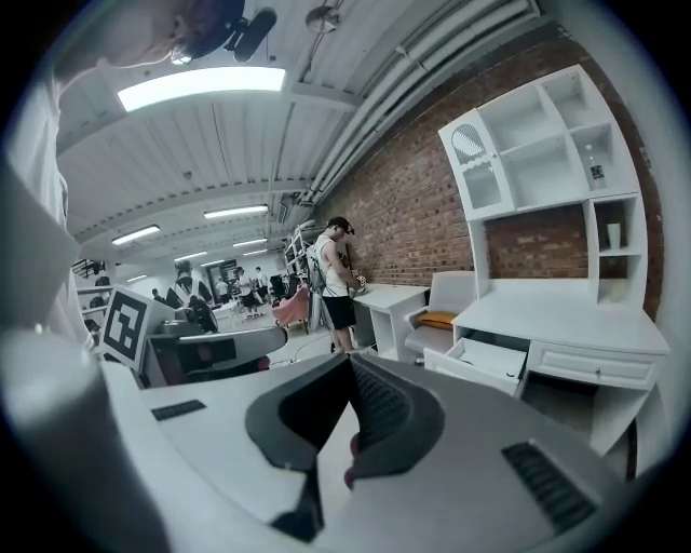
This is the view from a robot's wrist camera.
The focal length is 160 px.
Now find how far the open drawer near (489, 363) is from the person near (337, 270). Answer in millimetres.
1324
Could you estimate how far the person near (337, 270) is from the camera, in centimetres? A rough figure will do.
155
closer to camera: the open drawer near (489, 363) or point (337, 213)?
open drawer near (489, 363)
